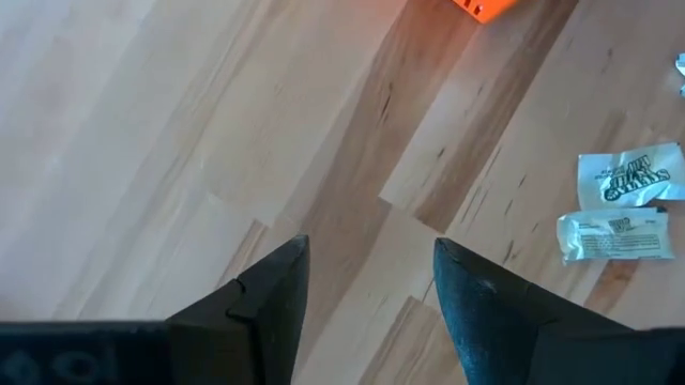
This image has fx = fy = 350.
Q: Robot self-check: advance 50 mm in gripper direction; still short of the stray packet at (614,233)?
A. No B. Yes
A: B
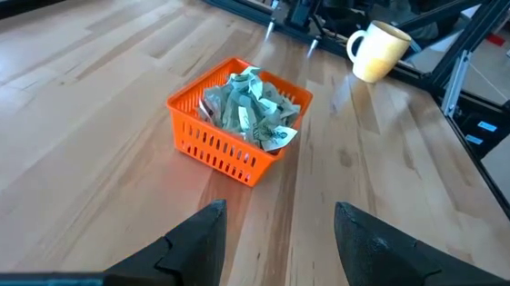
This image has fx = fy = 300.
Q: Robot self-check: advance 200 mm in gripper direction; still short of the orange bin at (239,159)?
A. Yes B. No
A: B
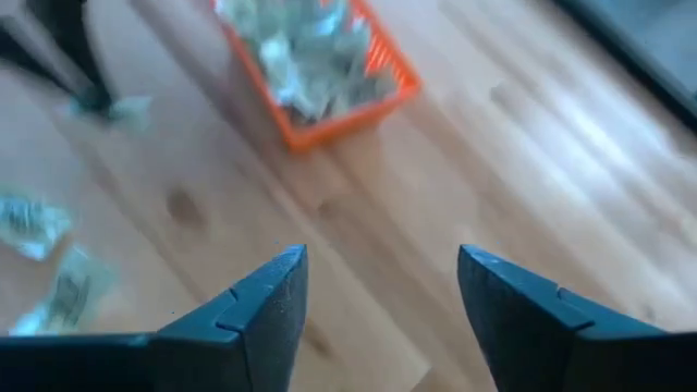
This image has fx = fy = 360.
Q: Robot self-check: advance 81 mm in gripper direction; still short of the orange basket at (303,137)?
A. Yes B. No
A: A
